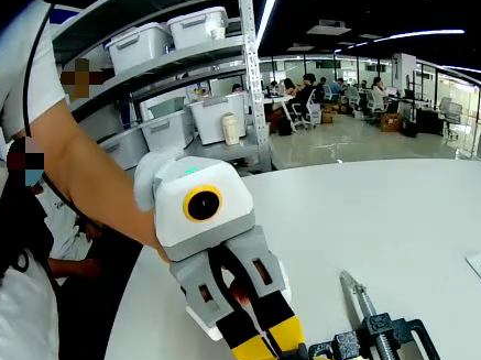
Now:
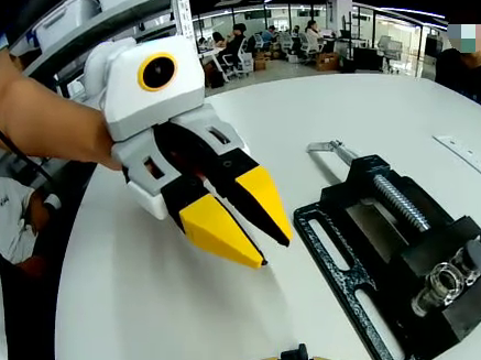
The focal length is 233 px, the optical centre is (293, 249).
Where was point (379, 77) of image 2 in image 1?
[430, 162]
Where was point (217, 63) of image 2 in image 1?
[286, 110]
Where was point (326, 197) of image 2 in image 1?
[338, 341]
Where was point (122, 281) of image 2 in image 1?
[168, 359]
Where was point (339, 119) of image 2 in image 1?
[380, 234]
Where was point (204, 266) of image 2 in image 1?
out of view
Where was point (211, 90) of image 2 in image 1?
[278, 137]
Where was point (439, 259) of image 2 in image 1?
out of view
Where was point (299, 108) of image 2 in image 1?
[346, 212]
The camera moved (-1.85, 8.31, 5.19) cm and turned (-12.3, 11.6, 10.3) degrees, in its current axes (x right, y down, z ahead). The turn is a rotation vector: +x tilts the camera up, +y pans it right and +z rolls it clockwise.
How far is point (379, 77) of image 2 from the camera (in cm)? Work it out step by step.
In image 1: (430, 162)
Lens distortion: too large to triangulate
Depth by eye ≈ 56.9 cm
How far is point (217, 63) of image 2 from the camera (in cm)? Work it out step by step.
In image 1: (286, 110)
Lens distortion: too large to triangulate
Depth by eye ≈ 271.1 cm
